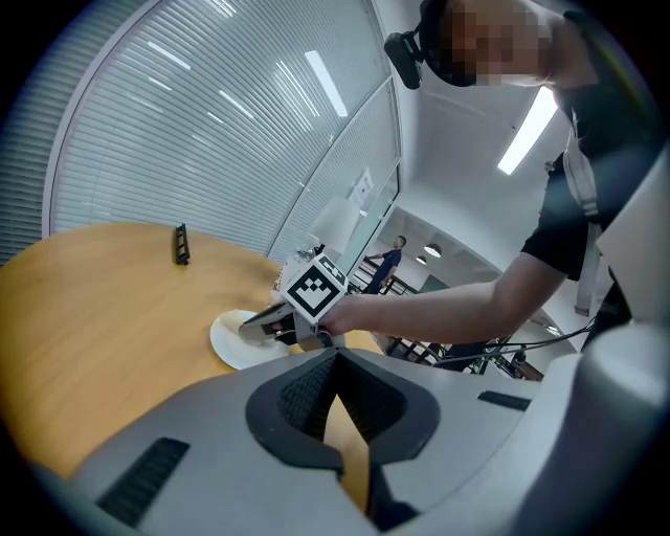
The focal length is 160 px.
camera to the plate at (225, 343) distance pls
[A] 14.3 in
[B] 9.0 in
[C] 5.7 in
B
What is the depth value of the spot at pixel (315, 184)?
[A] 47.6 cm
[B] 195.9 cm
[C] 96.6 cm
C
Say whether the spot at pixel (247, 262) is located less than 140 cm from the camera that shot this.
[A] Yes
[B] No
A
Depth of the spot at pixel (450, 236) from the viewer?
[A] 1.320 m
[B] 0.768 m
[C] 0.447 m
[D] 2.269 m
D
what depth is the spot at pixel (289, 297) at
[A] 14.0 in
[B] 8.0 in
B
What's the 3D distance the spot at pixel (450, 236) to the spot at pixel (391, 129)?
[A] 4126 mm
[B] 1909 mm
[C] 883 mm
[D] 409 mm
B
